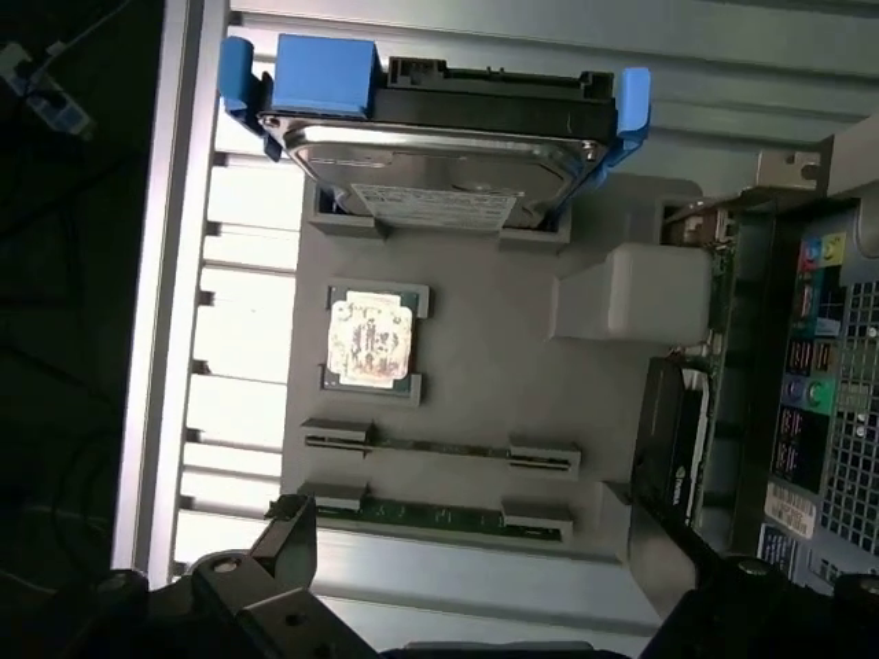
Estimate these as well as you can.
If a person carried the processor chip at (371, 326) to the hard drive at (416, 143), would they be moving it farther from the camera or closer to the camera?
closer
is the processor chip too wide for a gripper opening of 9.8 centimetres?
no
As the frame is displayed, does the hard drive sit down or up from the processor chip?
up
